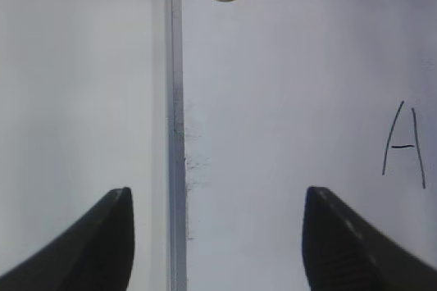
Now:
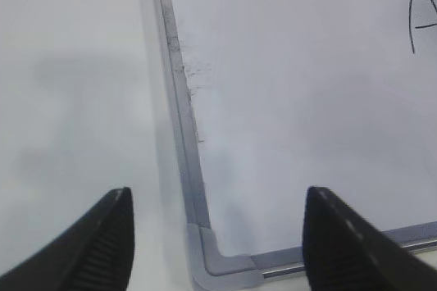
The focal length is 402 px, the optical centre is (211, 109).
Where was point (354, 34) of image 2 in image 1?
[339, 145]
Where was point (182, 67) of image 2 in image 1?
[183, 159]
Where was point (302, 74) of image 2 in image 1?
[286, 182]
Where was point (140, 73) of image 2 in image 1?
[145, 158]
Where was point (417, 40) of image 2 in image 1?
[390, 161]
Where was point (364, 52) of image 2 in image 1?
[342, 166]
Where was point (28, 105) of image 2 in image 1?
[42, 180]
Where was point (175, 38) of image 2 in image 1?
[181, 125]
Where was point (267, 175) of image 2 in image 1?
[239, 278]
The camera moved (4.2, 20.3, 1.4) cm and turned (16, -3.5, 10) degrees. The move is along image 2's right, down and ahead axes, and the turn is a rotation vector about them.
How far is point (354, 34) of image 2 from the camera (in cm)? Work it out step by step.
Same point in image 1: (339, 145)
Lens distortion: small
Corrected for the turn = (339, 145) rotated by (-16, 3.5, -10) degrees = (390, 238)
Parallax in y = 238 - 34 = 204 px
Pixels from centre = 238 - 109 = 129 px
Depth = (focal length * move down - pixels from centre * move ahead) / parallax = (402 * 20.3 - 129 * 1.4) / 204 = (8160.6 - 180.6) / 204 = 7980 / 204 = 39.1 cm
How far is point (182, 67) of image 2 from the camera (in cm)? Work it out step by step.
Same point in image 1: (183, 159)
Lens distortion: small
Corrected for the turn = (183, 159) rotated by (-16, 3.5, -10) degrees = (227, 282)
Parallax in y = 282 - 67 = 215 px
Pixels from centre = 282 - 109 = 173 px
Depth = (focal length * move down - pixels from centre * move ahead) / parallax = (402 * 20.3 - 173 * 1.4) / 215 = (8160.6 - 242.2) / 215 = 7918.4 / 215 = 36.8 cm
